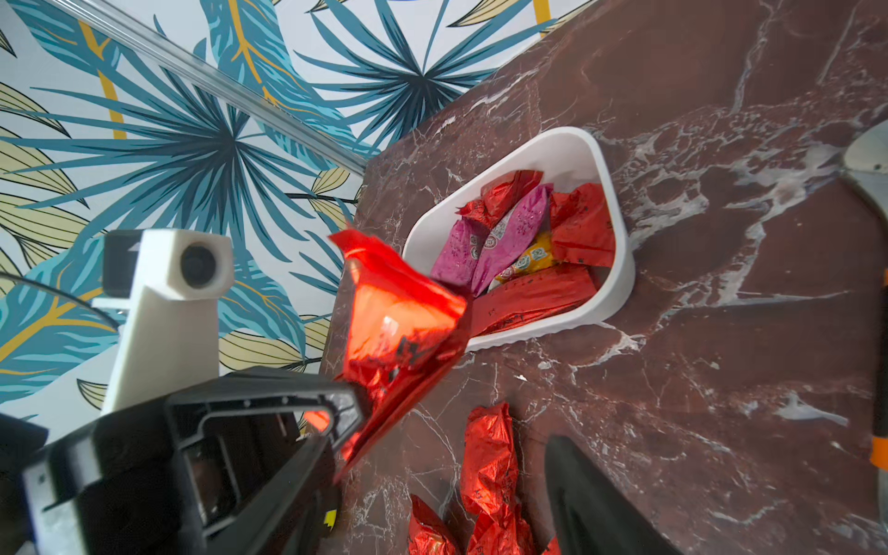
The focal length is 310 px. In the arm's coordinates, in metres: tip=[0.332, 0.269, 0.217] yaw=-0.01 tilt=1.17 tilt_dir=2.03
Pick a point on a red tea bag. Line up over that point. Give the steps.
Red tea bag: at (399, 327)
Where the gripper would land: (649, 456)
Error right in the picture ~ -0.003 m
Error up in the picture ~ 0.034 m
Picture right, in the arm's axes = (cos(yaw), sin(yaw)) = (cos(-0.01), sin(-0.01)) = (1.000, -0.010)
Picture up, in the arm's axes = (-sin(yaw), cos(yaw)) = (0.010, 1.000)
Move = error right * picture right + error up * picture up = -0.003 * (1.000, -0.010) + 0.034 * (0.010, 1.000) = (-0.003, 0.034) m
Target = tip + move = (0.332, 0.269) + (-0.003, 0.034) = (0.329, 0.303) m
Length of the move = sqrt((-0.003)**2 + 0.034**2) = 0.034 m
Lined up to begin with (within 0.02 m)? 0.034 >= 0.02, so no
